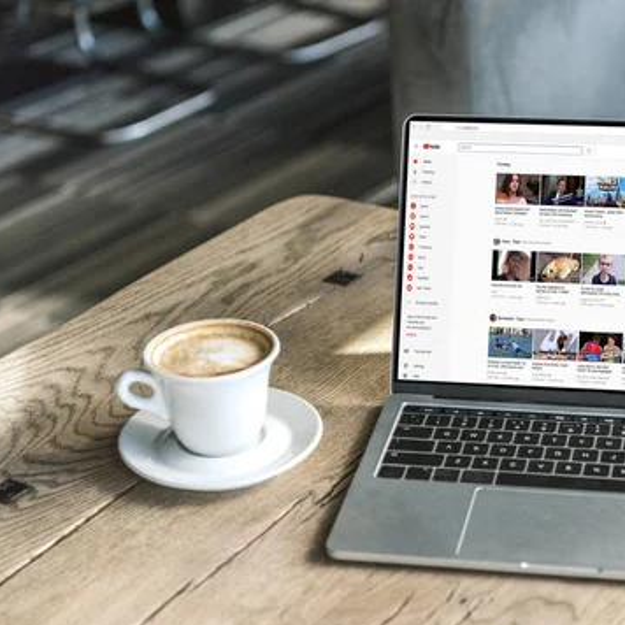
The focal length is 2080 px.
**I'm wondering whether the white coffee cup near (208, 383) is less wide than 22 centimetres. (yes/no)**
Yes

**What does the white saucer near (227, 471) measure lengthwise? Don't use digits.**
Thirteen centimetres

